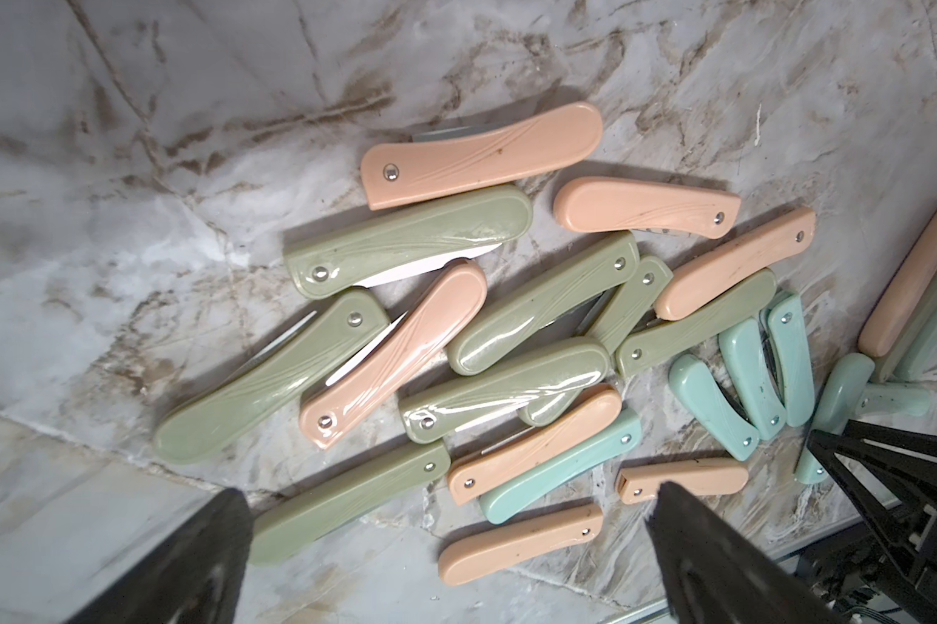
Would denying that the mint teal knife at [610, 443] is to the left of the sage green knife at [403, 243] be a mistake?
no
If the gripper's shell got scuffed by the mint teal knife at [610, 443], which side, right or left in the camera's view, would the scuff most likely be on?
right
